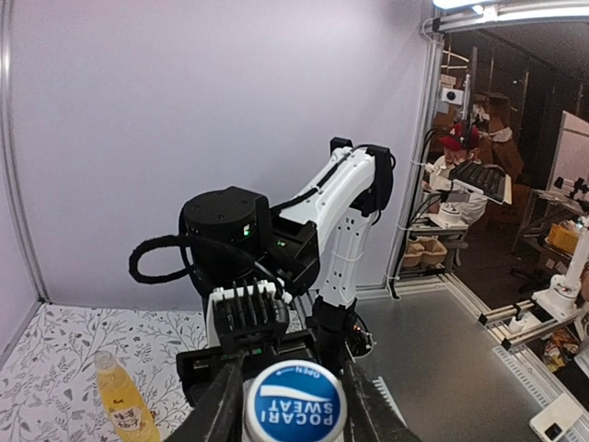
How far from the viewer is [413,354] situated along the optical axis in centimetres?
64.7

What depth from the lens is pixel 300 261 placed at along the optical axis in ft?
1.007

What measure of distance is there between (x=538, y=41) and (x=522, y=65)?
0.457m

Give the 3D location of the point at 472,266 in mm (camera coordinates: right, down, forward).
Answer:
(1733, 474, 2644)

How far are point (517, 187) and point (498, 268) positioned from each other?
67.08 inches

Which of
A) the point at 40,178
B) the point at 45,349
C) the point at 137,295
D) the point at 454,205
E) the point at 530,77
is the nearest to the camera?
the point at 45,349

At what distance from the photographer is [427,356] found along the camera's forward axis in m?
0.638

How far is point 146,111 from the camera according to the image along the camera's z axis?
1.976 feet

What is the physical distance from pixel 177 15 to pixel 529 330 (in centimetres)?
118.4

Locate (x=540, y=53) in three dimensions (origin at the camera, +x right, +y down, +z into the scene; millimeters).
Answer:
(3529, -2309, 3053)

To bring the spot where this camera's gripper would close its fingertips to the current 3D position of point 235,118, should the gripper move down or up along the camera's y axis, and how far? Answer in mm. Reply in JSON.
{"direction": "up", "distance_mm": 264}

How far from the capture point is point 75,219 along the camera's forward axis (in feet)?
2.144

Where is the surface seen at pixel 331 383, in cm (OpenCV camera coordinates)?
(1.2, 4.8, 8.2)

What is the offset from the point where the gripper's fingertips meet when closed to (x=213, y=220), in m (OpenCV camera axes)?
(-0.056, -0.049, 0.127)

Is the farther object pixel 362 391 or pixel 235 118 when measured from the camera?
pixel 235 118

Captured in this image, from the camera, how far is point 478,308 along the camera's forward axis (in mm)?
811

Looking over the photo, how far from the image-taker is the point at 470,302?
84.4 cm

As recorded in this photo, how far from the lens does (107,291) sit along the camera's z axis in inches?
29.15

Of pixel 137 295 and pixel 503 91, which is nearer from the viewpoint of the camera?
pixel 137 295

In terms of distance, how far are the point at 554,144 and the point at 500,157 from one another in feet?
2.706

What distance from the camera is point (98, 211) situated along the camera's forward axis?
66.0cm

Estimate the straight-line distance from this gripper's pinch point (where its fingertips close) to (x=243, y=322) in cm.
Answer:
5.1

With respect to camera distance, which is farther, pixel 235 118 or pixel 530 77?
pixel 530 77

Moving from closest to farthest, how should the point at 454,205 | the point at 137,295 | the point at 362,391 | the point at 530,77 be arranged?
1. the point at 362,391
2. the point at 137,295
3. the point at 454,205
4. the point at 530,77

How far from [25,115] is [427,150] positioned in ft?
3.285

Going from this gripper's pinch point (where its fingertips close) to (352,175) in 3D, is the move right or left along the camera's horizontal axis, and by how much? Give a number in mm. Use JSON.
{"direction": "right", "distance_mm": 81}

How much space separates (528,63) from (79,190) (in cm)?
511.6
